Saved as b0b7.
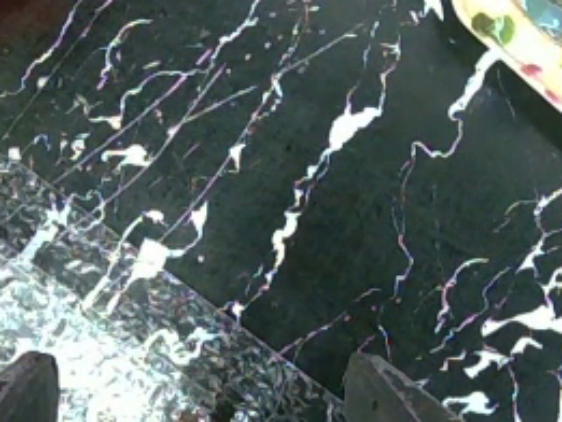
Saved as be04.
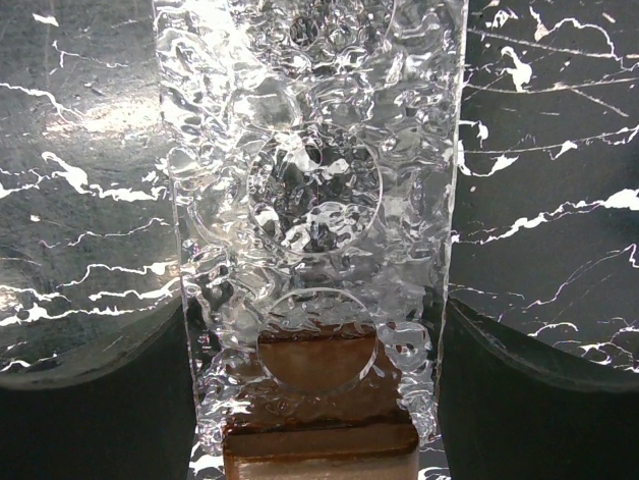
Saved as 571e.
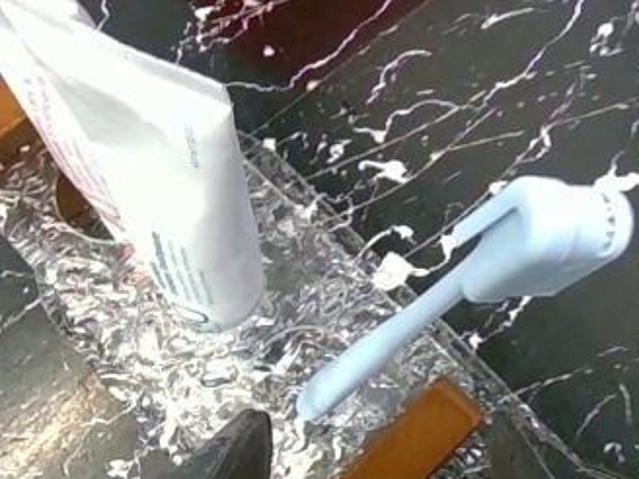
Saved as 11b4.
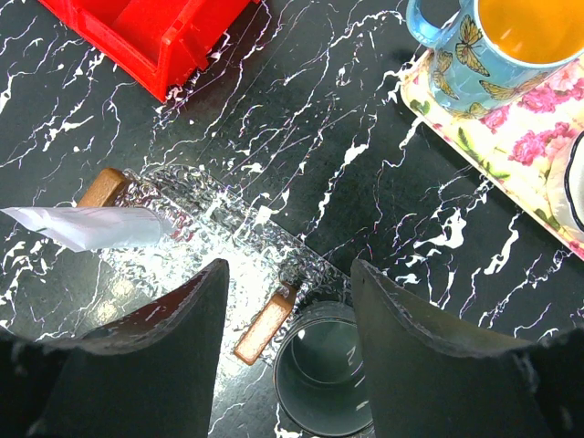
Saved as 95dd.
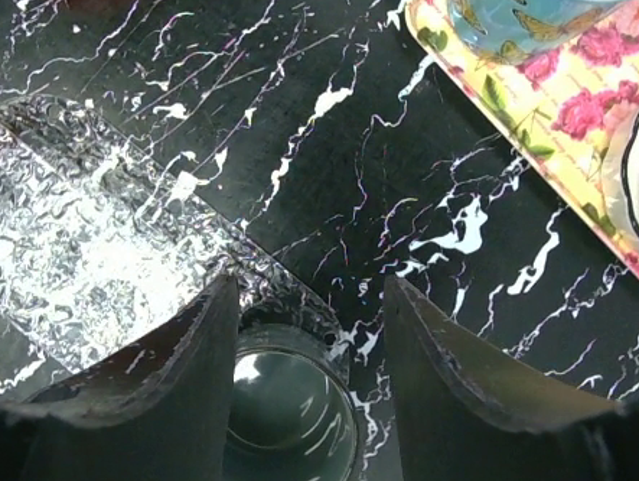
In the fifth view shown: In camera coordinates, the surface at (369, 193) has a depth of 37.4 cm.
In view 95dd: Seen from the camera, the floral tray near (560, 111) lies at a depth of 37.6 cm.
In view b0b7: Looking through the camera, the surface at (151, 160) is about 38.8 cm away.
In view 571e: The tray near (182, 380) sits 25.5 cm from the camera.
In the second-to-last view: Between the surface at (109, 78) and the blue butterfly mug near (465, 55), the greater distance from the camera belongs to the surface at (109, 78).
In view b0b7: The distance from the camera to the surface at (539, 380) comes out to 38.2 cm.
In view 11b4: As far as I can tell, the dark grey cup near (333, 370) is 34.1 cm from the camera.
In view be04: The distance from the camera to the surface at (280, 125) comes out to 9.9 cm.
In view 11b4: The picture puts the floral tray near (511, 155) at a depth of 34.8 cm.
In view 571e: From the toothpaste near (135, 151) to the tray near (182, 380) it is 10.9 cm.
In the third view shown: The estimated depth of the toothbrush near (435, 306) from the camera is 16.5 cm.
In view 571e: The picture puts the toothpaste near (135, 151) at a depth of 16.8 cm.
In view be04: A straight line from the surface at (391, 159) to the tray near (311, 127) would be 2.2 cm long.
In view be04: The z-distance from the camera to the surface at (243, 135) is 10.0 cm.
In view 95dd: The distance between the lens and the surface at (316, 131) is 37.0 cm.
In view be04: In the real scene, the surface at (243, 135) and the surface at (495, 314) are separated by 20.0 cm, point to point.
